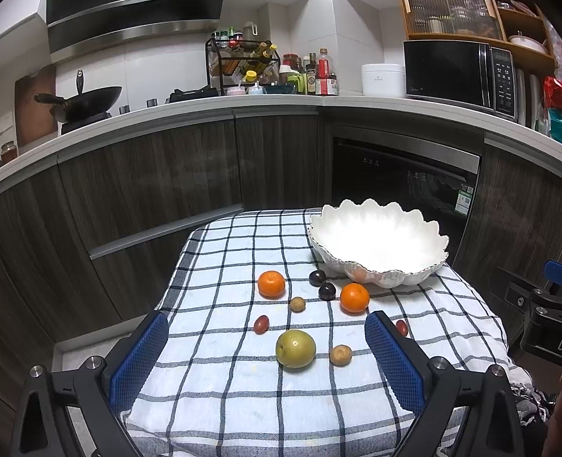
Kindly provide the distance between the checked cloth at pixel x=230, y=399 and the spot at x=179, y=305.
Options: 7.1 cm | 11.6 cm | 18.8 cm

18.8 cm

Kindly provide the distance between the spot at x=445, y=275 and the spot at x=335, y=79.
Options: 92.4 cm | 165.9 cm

92.4 cm

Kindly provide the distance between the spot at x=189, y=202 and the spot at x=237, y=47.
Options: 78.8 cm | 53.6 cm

78.8 cm

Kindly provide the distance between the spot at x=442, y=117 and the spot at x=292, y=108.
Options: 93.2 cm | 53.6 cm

53.6 cm

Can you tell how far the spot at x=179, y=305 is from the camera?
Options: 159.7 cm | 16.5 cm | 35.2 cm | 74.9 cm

35.2 cm

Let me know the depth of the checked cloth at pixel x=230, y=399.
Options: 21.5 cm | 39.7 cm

21.5 cm

